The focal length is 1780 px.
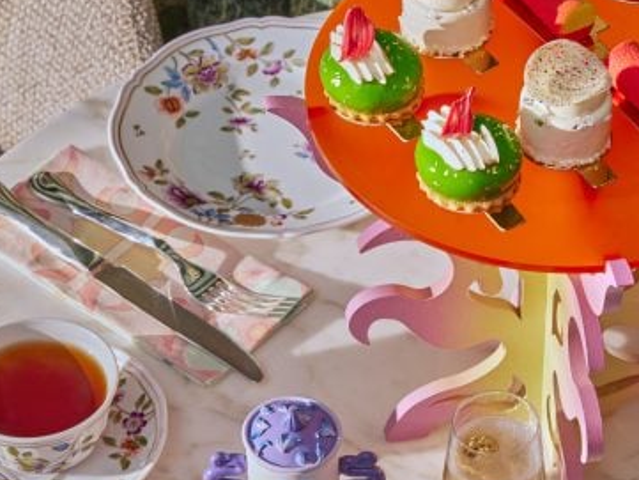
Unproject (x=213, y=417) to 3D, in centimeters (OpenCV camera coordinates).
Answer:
(-10, 16, 166)

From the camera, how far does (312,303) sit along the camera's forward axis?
178 centimetres

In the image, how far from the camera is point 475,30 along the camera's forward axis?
1603 millimetres

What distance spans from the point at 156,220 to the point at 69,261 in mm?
106

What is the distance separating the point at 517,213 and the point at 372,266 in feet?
1.27

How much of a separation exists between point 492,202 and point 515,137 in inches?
2.9

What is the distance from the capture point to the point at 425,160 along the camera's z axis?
4.73 feet

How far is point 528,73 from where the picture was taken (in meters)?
1.48

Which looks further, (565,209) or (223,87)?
(223,87)

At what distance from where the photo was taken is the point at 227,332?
1.74 metres

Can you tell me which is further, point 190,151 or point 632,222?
point 190,151

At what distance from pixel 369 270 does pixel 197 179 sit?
210 millimetres

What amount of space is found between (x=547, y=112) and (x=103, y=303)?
536mm

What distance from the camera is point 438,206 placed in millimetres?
1442

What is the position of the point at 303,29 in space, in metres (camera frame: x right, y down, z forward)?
(-0.02, -0.24, 2.01)

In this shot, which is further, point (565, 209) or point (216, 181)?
point (216, 181)

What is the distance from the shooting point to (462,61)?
1.62m

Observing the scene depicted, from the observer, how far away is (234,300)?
5.80 ft

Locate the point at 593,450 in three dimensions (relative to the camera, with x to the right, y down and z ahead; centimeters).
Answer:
(24, 18, 154)

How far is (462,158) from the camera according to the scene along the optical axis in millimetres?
1407

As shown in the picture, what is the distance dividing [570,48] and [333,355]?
0.41 metres
